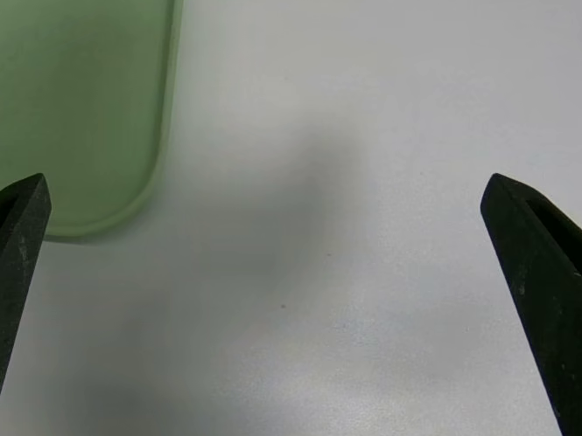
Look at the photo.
### Estimate how far from the lens the surface at (466, 286) is. Roughly is fine. Write numbers in words.
Twenty-two centimetres

### i need the depth for the surface at (105, 27)
Roughly is fine. Write numbers in words.
Twenty-one centimetres

### Find the distance between the surface at (498, 314) and the camera. Roughly is fine. Write numbers in words.
Twenty-two centimetres

### What depth does the camera see the surface at (207, 206) at? Roughly is fine. Write numbers in words.
Twenty-one centimetres

### How far is the surface at (69, 428) from where the picture was taken? Roughly is fine. Write numbers in words.
Twenty centimetres

